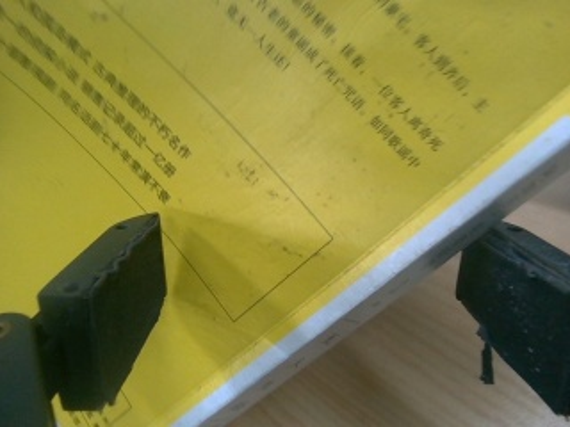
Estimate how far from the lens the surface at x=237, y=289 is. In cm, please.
roughly 10.4 centimeters
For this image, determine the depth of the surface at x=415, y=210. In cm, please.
roughly 8.9 centimeters
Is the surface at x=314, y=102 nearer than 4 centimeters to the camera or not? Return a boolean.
false
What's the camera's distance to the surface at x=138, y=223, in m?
roughly 0.085 meters
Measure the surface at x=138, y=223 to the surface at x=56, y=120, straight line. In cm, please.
roughly 4.4 centimeters
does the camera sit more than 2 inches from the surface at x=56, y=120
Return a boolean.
true
